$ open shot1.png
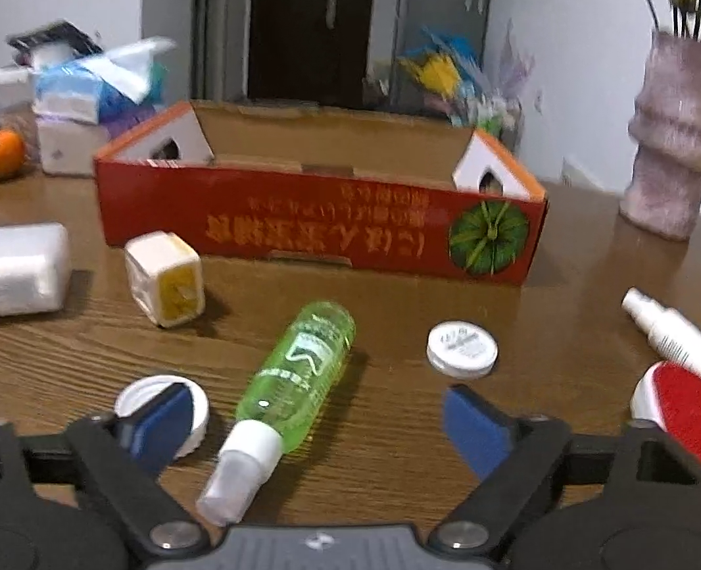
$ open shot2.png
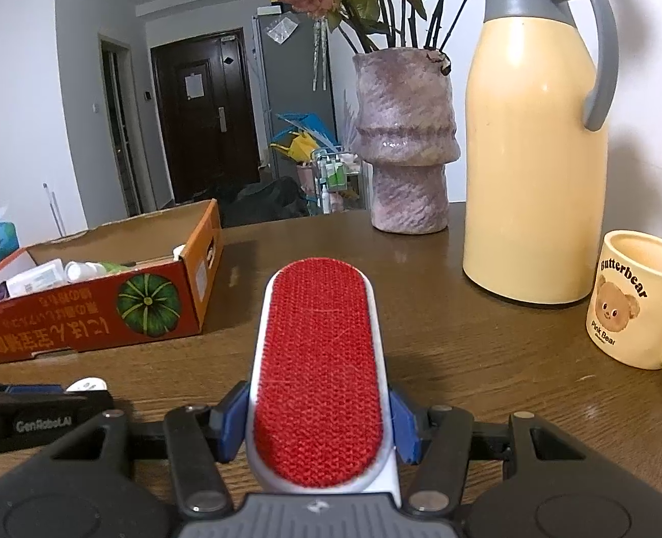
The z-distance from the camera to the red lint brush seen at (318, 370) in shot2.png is 13.0 cm.
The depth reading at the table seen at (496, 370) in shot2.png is 23.4 cm.
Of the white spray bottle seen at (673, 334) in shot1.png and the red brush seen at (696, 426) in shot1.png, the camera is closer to the red brush.
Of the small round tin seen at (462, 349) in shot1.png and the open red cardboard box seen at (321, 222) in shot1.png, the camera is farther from the open red cardboard box.
